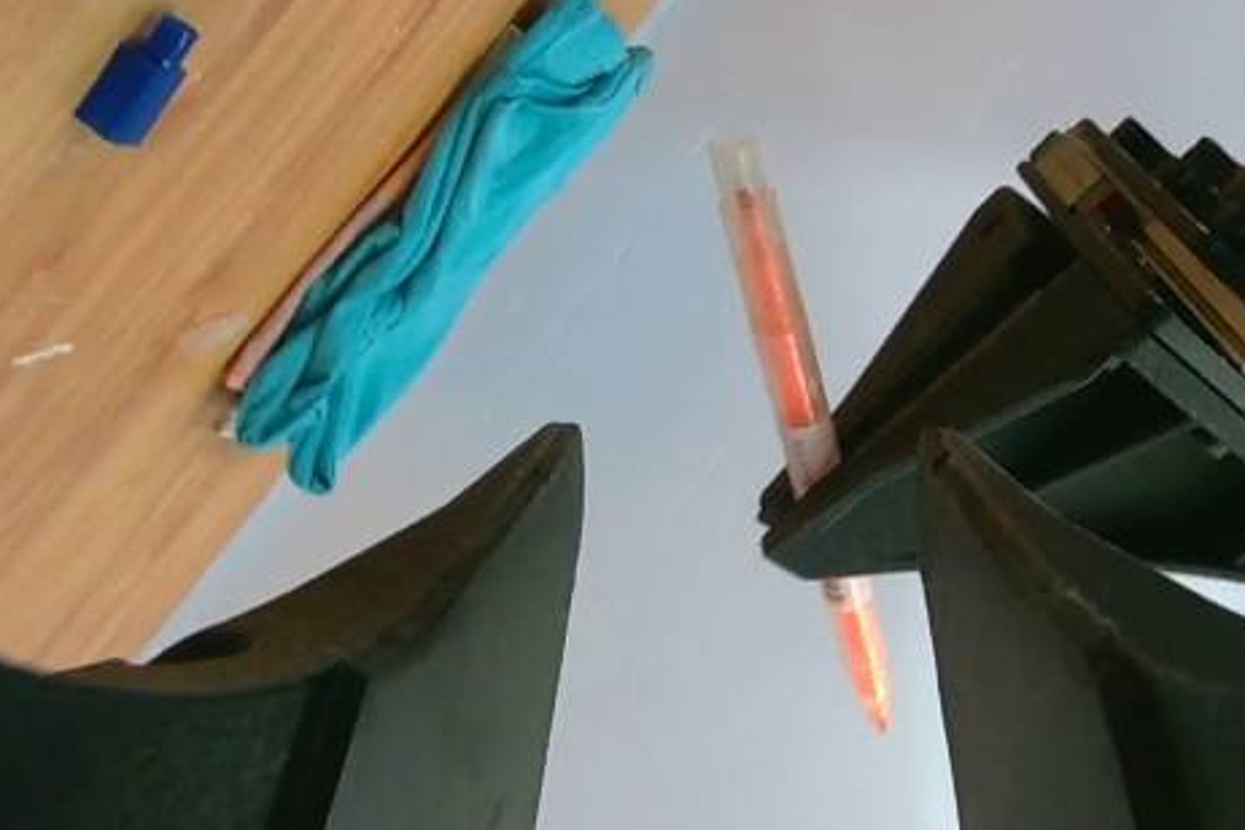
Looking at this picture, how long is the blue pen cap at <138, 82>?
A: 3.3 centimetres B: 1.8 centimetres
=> A: 3.3 centimetres
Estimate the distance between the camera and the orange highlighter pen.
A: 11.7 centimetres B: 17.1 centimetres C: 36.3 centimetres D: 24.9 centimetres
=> B: 17.1 centimetres
